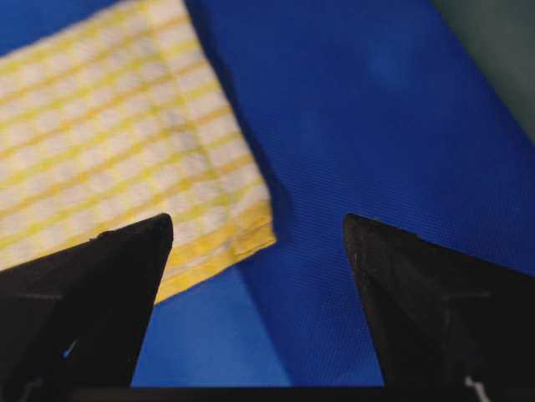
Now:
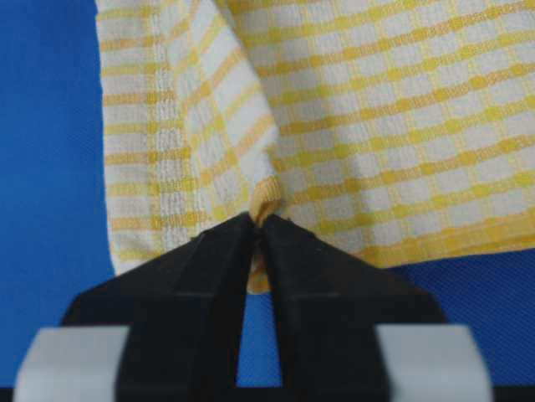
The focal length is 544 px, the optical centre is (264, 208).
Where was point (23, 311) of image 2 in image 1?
out of view
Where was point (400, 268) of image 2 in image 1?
out of view
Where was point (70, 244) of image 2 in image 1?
out of view
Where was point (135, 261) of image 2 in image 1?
out of view
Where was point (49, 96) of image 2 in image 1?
out of view
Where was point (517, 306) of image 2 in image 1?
out of view
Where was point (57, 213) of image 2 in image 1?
out of view
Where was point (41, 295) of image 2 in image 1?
out of view
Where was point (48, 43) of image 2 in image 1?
out of view
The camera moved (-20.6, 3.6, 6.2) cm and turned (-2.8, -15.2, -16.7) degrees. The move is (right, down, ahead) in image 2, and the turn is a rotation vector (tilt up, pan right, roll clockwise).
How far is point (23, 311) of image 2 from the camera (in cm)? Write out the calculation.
Match in image 1: out of view, so can't triangulate
Depth by eye ~ 21.3 cm
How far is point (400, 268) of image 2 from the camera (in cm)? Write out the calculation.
Match in image 1: out of view, so can't triangulate
Depth by eye ~ 19.5 cm
